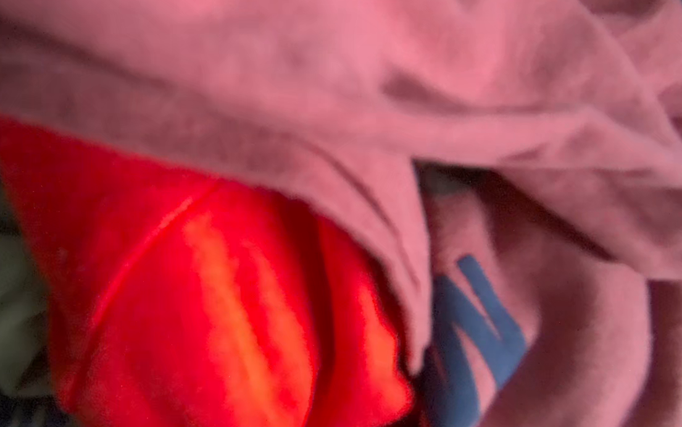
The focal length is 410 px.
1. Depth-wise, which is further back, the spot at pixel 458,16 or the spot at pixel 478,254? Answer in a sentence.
It would be the spot at pixel 478,254.
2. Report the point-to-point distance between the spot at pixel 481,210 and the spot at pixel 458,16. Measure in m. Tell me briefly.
roughly 0.041 metres
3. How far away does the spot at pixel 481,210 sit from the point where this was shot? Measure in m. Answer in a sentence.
The spot at pixel 481,210 sits about 0.101 metres away.
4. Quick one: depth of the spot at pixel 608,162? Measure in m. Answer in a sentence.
The camera is 0.081 metres from the spot at pixel 608,162.
